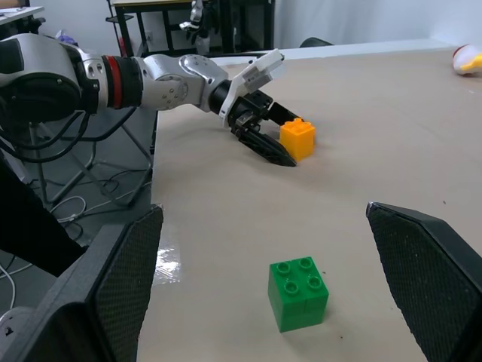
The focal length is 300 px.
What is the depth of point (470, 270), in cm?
6.1
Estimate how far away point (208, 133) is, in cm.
43.6
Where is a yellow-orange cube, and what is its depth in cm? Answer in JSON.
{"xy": [297, 137], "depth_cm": 35.2}
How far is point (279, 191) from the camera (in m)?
0.323
